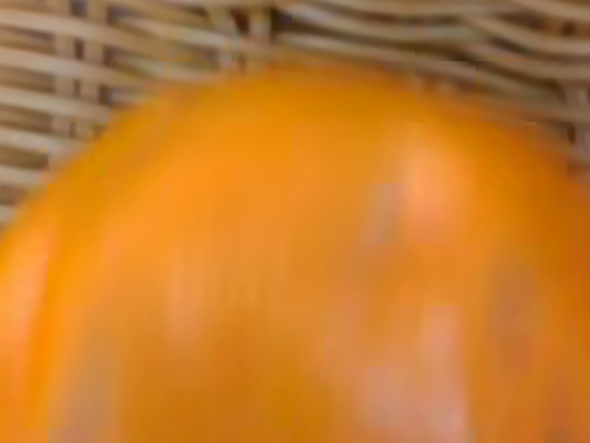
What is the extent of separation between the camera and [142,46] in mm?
157

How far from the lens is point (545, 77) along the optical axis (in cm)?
15.4

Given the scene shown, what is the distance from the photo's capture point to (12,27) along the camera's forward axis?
0.157m

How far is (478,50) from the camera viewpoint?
15.3 centimetres

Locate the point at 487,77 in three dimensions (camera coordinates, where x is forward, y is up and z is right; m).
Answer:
(0.155, 0.019, 0.026)

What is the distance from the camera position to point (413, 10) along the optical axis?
0.491ft

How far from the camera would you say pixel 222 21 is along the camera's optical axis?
6.11 inches

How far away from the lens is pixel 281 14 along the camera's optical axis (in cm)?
15.4

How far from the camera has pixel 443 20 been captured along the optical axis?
0.151 meters

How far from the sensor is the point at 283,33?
0.155 metres
